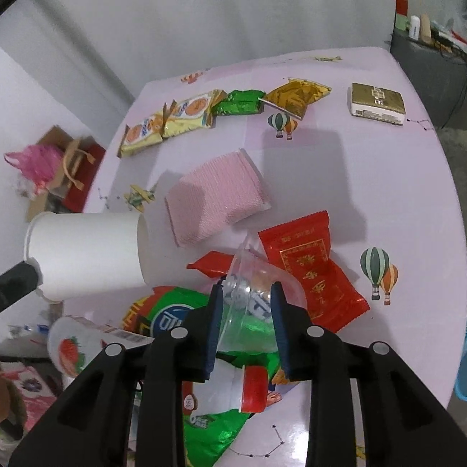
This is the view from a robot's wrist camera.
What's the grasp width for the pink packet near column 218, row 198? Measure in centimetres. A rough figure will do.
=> About 11 cm.
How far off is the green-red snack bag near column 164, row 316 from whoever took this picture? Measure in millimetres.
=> About 192 mm.
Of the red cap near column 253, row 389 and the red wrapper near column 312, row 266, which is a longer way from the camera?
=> The red wrapper.
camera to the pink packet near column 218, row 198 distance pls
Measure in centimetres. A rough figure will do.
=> About 23 cm.
